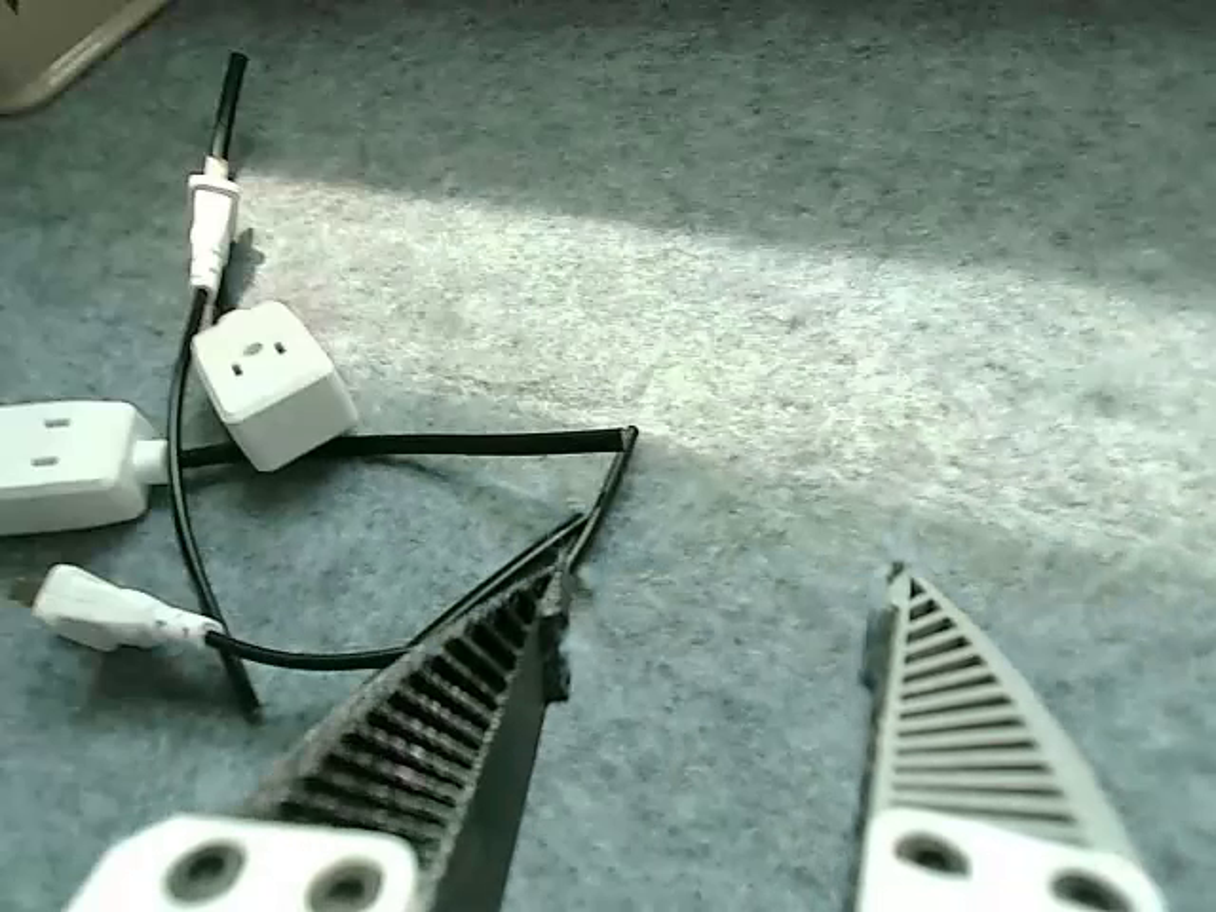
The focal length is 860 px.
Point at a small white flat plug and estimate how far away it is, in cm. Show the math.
Location: (107, 610)
Edges: (39, 590), (178, 643)
Span in pixels = √((178 - 39)² + (643 - 590)²) = 149 px
Actual span ≈ 3.4 cm
Depth = focal length · actual span / span in pixels = 860 · 3.4 / 149 = 19.6 cm
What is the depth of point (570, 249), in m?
0.258
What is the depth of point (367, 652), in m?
0.183
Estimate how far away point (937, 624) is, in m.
0.109
